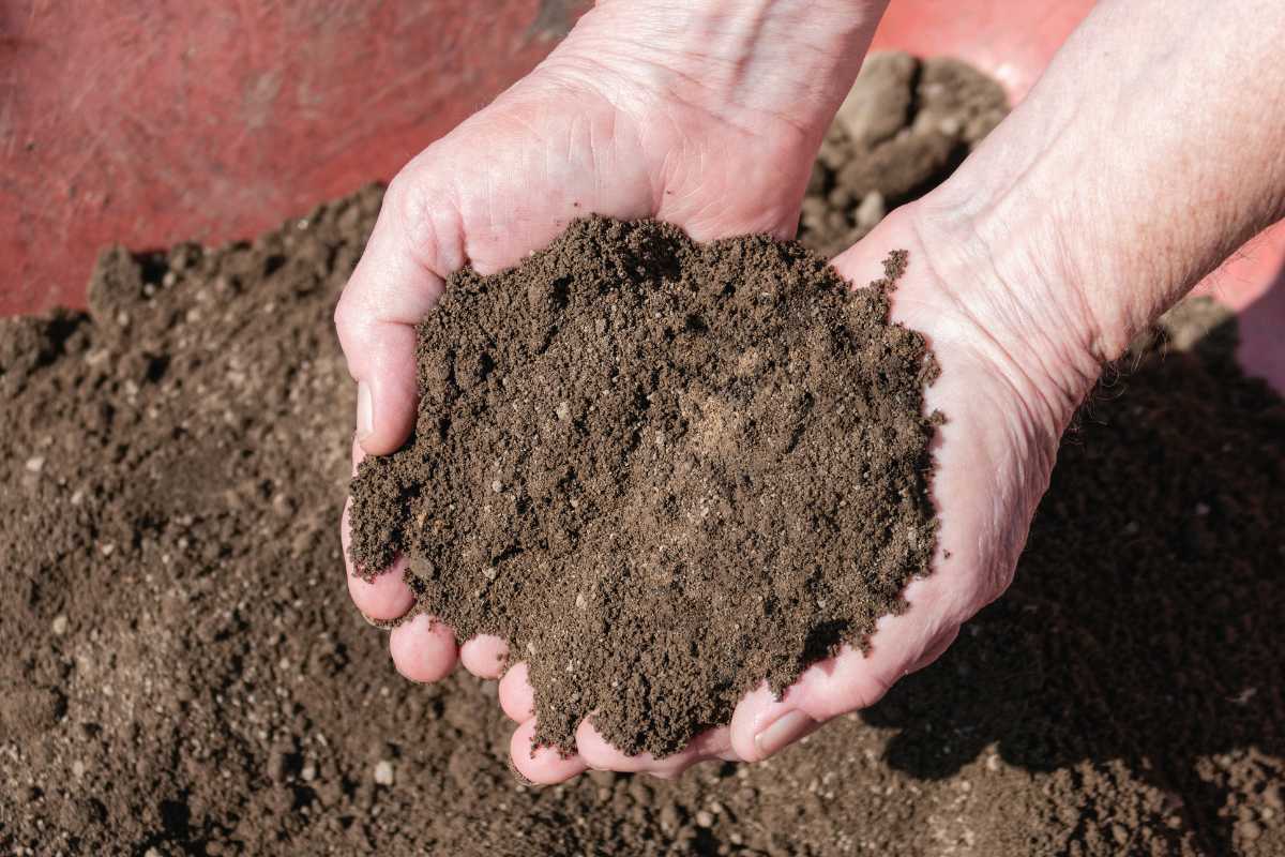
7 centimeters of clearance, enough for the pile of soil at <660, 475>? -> nope
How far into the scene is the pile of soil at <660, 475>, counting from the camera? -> 36.5 centimeters
